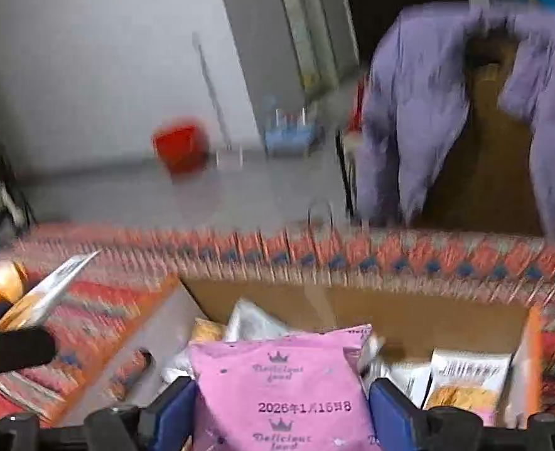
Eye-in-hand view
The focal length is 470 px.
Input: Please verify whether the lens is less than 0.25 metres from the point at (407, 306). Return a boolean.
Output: false
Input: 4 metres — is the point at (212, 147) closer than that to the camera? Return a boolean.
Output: true
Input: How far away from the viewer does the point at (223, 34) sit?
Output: 2.57 metres
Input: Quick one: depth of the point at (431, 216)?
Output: 1.14 metres
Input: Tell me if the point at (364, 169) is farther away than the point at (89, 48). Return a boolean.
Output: false
